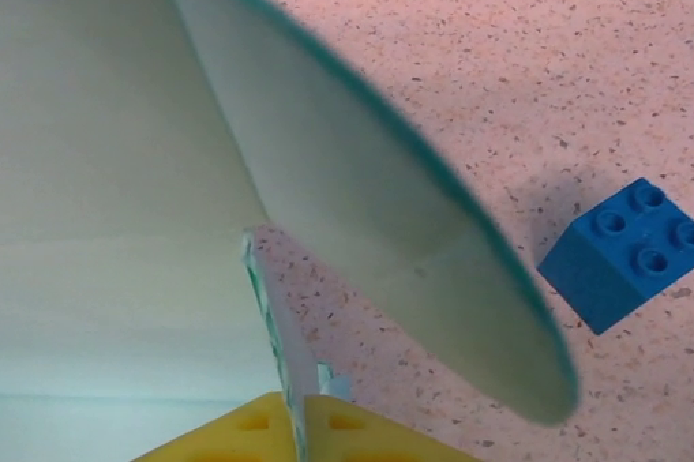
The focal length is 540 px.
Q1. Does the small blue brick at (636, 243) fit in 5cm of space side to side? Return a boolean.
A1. True

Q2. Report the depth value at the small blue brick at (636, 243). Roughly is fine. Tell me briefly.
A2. I'd estimate 16cm.

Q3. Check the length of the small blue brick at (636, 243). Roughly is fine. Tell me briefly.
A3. Best guess, 5cm.

